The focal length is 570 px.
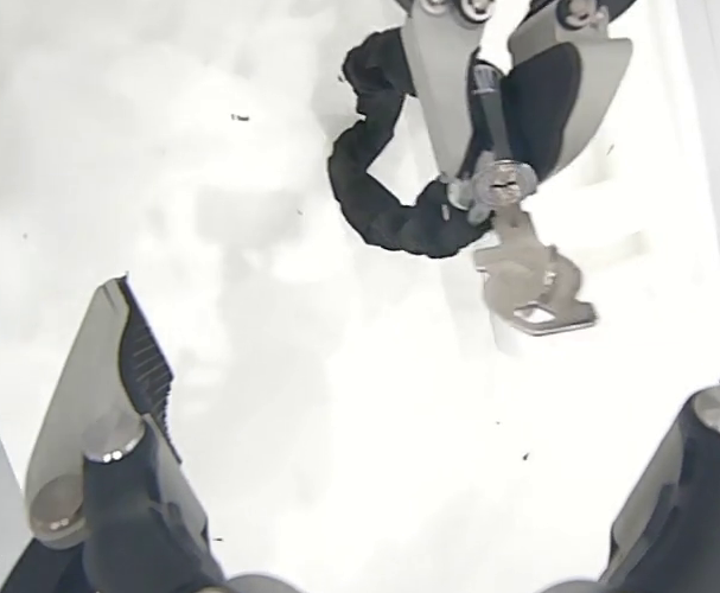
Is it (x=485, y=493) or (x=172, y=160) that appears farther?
(x=485, y=493)

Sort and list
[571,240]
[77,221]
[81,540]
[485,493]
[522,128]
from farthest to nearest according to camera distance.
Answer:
[485,493] > [571,240] > [77,221] > [522,128] > [81,540]

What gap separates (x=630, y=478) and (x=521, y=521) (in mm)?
116

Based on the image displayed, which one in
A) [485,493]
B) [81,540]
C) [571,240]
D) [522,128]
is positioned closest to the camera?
[81,540]

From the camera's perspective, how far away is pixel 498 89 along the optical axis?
6.43 inches

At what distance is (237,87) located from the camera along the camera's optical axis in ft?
1.334

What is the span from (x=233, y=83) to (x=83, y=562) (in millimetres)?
373

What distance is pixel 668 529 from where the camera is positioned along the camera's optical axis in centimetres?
6.8

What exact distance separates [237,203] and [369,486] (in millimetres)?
242

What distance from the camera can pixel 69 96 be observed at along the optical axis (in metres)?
0.388

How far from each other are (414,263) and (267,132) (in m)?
0.148

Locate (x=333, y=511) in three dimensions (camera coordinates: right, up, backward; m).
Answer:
(-0.021, -0.167, -0.465)

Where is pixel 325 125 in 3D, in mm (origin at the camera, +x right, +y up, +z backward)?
(-27, 128, -421)

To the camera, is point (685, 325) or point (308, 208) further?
point (685, 325)

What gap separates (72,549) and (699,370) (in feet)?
1.844

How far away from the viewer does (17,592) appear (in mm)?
85

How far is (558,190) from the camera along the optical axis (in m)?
0.431

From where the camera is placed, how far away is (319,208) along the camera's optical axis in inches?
16.91

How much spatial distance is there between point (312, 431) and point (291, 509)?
6.2 centimetres

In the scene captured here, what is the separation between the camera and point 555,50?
0.145 meters

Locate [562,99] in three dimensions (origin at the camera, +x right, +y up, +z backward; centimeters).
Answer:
(5.4, 5.4, -14.5)

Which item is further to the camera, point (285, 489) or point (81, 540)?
point (285, 489)

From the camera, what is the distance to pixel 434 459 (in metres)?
0.476
